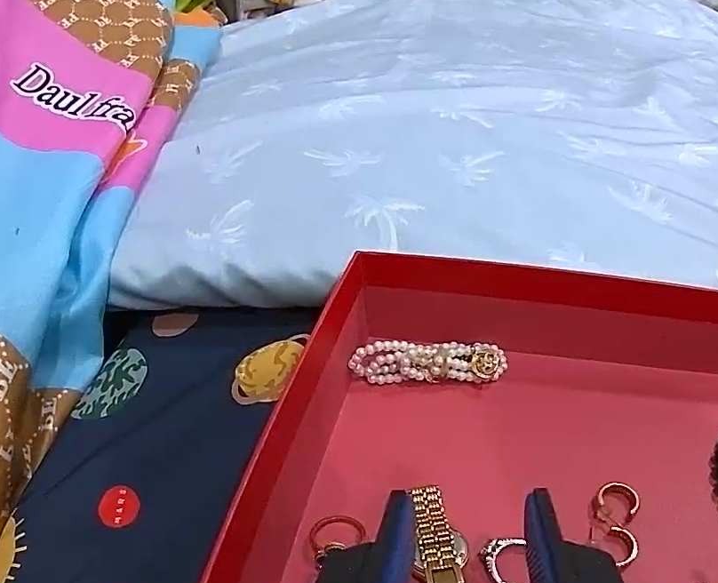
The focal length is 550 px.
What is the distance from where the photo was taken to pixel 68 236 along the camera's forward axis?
0.27m

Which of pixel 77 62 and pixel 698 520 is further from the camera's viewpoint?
pixel 77 62

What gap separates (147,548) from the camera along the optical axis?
18.7cm

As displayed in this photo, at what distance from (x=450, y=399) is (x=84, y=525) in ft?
0.56

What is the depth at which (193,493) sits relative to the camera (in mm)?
205

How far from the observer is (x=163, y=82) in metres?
0.45

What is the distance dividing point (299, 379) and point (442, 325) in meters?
0.08

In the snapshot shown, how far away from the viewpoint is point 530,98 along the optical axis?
421 millimetres

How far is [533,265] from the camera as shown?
0.22 metres

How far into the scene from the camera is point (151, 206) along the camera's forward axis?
0.32 metres

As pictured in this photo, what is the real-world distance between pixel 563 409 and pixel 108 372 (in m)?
0.23

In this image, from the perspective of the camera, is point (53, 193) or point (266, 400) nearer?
point (266, 400)

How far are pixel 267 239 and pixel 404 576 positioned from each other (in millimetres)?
207

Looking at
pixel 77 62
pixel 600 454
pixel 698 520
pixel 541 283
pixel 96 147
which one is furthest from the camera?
pixel 77 62

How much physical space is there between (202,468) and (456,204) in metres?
0.18

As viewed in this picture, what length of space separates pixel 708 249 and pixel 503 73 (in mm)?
309

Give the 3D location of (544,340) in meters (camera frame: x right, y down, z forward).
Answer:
(0.083, 0.021, 0.235)

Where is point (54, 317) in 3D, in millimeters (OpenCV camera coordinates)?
(-158, 8, 250)

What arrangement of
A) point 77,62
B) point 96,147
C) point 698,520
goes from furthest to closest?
point 77,62
point 96,147
point 698,520

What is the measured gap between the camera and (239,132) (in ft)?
1.26

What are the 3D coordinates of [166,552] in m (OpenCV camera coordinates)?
(-0.079, 0.096, 0.185)

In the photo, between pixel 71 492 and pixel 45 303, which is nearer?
pixel 71 492

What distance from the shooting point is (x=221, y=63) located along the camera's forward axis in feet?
1.89
